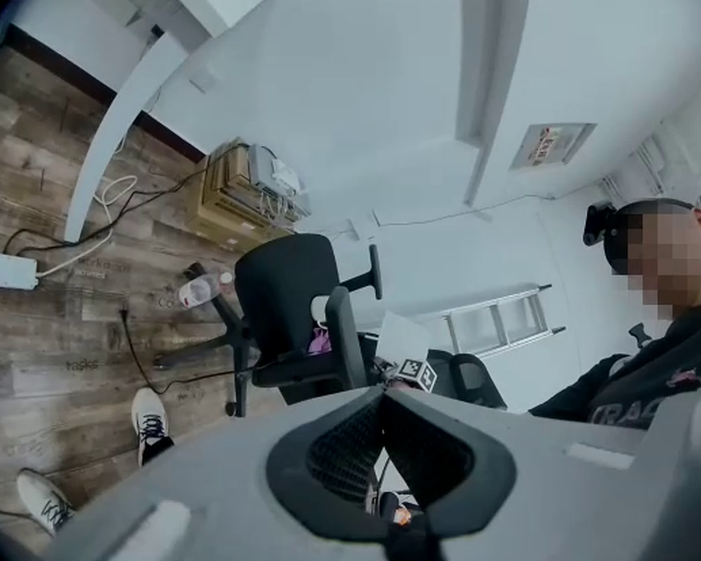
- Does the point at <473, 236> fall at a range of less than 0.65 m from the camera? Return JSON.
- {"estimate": false}
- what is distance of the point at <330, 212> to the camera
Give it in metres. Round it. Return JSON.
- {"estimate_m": 1.4}
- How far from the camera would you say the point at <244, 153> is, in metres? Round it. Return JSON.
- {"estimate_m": 0.8}
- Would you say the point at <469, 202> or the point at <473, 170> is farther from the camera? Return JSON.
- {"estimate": "point at <469, 202>"}
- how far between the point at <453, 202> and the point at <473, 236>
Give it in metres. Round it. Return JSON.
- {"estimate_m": 0.3}
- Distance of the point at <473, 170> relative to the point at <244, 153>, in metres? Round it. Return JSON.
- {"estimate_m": 1.3}
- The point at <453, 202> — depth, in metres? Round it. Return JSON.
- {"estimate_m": 1.5}
